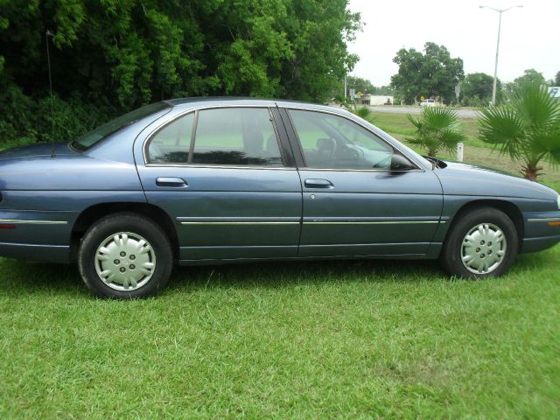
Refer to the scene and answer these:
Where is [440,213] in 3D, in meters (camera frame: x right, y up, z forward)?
(1.33, -0.03, 4.55)

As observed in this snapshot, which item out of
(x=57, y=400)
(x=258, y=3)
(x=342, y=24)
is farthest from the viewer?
(x=342, y=24)

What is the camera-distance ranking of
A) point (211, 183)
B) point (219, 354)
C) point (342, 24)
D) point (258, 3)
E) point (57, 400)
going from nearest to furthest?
point (57, 400)
point (219, 354)
point (211, 183)
point (258, 3)
point (342, 24)

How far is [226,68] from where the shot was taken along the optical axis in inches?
950

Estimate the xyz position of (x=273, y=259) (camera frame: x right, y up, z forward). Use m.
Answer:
(-0.05, -0.39, 4.39)

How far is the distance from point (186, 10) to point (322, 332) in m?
21.5

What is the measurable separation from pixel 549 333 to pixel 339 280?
5.50ft

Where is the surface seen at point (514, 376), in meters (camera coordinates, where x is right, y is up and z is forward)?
(1.31, -0.93, 3.08)

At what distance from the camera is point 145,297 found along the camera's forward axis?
4.14 m

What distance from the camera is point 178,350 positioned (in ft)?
10.9

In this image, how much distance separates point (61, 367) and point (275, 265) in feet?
7.63

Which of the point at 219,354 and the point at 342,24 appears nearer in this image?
the point at 219,354

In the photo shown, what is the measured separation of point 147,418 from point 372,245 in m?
2.40

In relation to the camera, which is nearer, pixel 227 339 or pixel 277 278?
pixel 227 339

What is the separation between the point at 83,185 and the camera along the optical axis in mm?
3906

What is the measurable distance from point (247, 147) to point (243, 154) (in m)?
0.07

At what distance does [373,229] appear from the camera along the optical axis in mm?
4434

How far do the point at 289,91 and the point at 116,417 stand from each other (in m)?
28.3

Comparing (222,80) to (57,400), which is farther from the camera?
(222,80)

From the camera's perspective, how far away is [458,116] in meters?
9.88

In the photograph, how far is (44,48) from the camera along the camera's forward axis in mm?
18984

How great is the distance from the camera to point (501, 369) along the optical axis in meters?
3.17

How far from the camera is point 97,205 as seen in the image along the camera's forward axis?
399 cm
